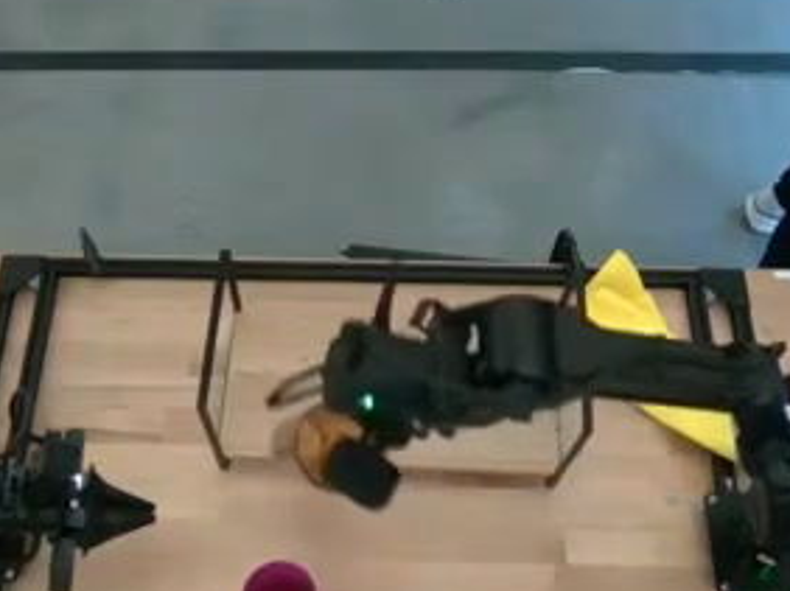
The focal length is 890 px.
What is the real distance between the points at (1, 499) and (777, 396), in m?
0.683
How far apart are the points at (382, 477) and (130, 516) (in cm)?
30.6
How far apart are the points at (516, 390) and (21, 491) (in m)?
0.516
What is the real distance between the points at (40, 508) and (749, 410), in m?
0.628
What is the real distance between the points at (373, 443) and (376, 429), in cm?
1.3
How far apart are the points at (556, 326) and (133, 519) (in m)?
0.497
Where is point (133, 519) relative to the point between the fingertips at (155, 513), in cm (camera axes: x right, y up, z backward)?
-1.8, -0.3, 2.3
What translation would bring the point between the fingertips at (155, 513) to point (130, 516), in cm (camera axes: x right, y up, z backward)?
-2.1, 0.0, 2.2
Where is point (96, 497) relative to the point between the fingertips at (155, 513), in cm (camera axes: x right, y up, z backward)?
-5.7, 1.9, 1.4
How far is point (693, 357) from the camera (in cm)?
63.2
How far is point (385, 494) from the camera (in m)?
0.733
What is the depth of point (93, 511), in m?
0.877
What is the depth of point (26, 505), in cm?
85.1
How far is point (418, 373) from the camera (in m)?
0.622
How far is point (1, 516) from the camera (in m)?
0.856
